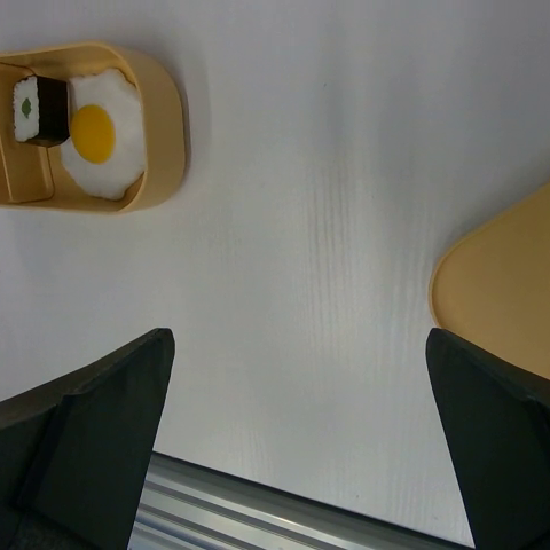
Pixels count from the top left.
Operator: What direction should the gripper shift laterally to get farther from the rice roll?
Robot: right
Operator: Which horizontal way, in image terms, does the fried egg need to be moved to align with the gripper?
Robot: right
Operator: After a forward step of 0.095 meters, would the gripper's fingertips sit short of the rice roll? Return a boolean.
Robot: true
